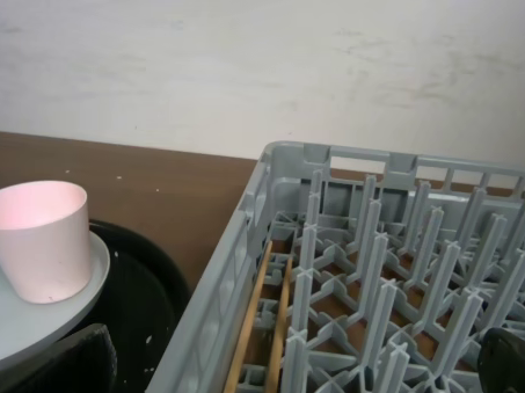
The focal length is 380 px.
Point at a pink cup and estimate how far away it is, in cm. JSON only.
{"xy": [30, 216], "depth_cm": 32.0}
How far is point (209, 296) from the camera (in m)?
0.208
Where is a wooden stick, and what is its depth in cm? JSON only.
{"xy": [231, 384], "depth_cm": 24.8}
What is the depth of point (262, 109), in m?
0.593
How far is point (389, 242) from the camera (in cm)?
41.9
